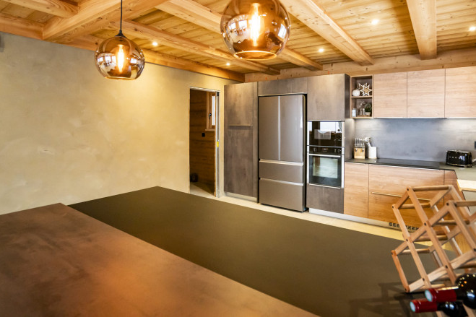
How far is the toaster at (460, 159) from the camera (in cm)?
356.1
